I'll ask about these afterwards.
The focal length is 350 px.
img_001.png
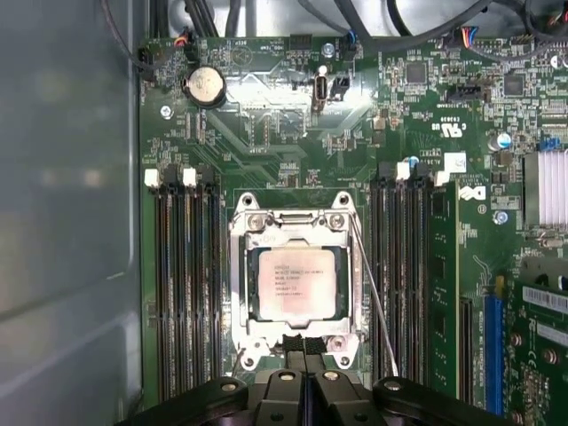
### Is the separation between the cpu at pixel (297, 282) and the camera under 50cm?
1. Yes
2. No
1

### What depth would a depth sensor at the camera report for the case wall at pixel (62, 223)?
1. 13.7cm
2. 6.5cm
1

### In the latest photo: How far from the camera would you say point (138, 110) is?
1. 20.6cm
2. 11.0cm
1

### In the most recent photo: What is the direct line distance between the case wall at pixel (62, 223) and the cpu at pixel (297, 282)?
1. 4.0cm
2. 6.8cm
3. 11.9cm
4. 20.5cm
3

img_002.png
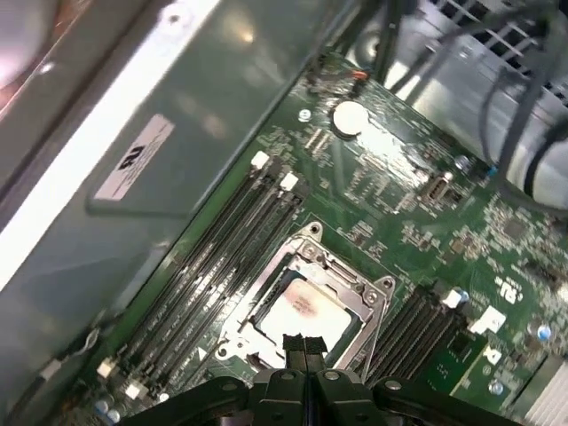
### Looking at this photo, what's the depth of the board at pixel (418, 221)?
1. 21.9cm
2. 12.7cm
1

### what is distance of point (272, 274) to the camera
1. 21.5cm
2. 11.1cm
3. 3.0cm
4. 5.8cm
1

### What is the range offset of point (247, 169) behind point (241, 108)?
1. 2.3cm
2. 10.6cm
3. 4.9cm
3

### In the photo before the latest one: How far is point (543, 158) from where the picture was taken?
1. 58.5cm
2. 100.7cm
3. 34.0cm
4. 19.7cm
4

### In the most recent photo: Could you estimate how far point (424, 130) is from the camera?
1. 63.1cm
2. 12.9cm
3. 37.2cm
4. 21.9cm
4

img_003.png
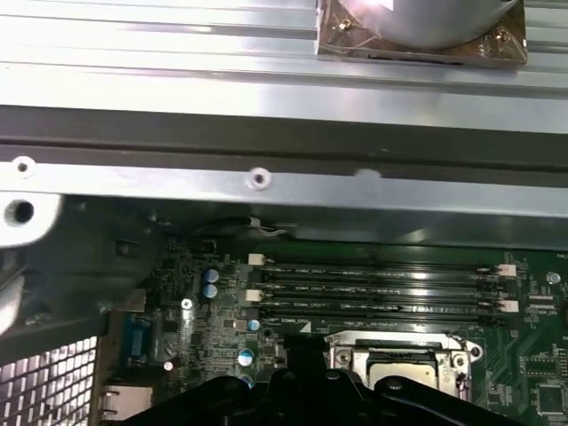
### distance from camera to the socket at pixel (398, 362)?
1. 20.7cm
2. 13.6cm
1

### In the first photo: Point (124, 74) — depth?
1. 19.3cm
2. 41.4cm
1

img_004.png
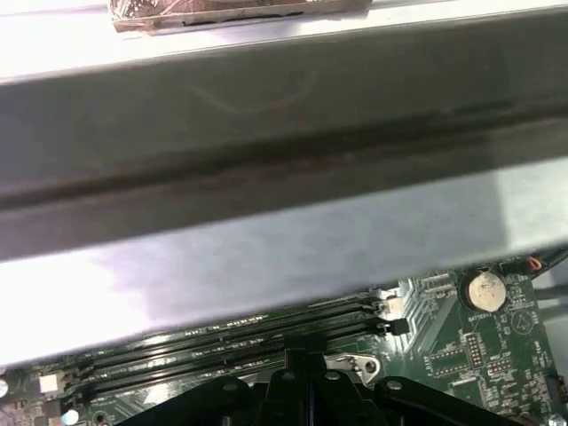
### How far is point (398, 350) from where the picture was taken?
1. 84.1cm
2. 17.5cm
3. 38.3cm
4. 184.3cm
2

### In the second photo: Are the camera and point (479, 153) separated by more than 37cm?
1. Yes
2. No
2

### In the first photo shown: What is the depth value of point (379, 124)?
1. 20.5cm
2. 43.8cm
1

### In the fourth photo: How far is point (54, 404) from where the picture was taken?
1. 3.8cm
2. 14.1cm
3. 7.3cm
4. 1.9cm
2

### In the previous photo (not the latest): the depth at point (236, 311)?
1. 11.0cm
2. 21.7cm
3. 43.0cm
2

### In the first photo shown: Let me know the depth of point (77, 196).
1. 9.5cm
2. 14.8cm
2

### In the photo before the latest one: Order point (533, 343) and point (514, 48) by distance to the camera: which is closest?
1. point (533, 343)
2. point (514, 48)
1

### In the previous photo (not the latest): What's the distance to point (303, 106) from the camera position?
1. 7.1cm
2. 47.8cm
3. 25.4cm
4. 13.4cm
3

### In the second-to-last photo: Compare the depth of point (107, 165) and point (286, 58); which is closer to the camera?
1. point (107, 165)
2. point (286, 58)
1

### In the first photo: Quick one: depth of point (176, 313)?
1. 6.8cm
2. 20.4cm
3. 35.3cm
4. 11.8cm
2

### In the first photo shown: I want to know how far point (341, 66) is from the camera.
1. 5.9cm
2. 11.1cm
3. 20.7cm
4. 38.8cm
3

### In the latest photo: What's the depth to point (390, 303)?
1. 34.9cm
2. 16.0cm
2

